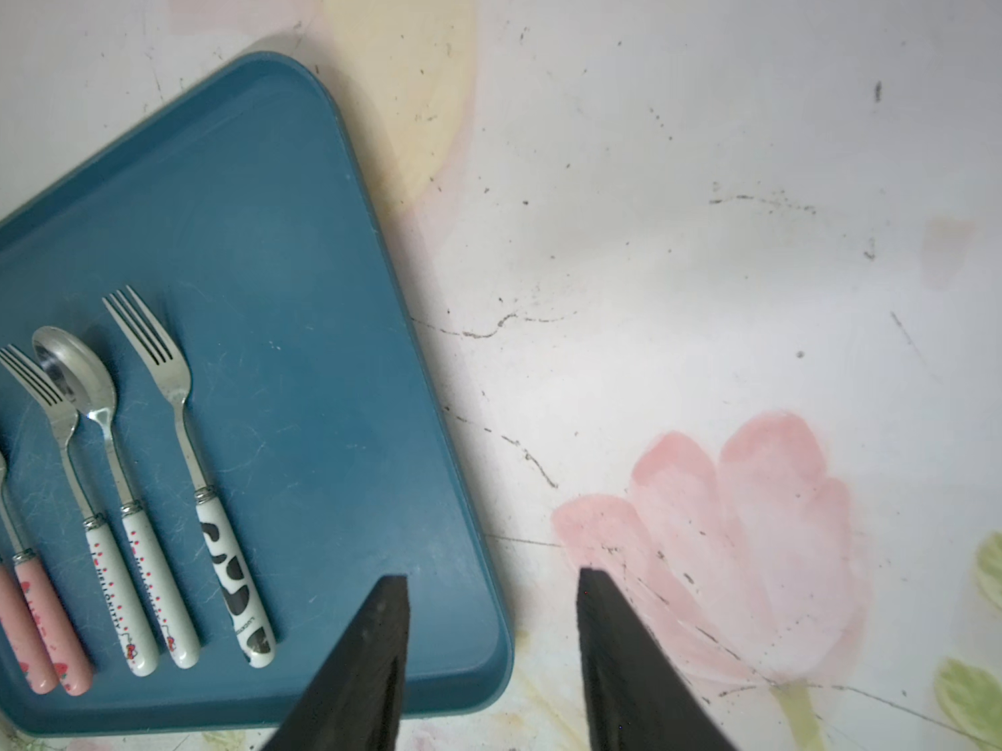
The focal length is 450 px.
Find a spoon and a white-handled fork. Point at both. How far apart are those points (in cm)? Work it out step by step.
Spoon: pixel (73, 365), depth ≈ 22.1 cm
White-handled fork: pixel (157, 348), depth ≈ 22.1 cm
Offset in the image plane ≈ 4.3 cm
Depth offset = 22.1 − 22.1 = 0.0 cm
Total distance = √(offset in the image plane² + depth offset²) = √(4.3² + 0.0²) = 4.3 cm
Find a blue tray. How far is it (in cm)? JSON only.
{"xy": [220, 212], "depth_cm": 20.4}
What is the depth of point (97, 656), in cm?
28.1
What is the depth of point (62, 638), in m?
0.272
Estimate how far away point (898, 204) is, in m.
0.137
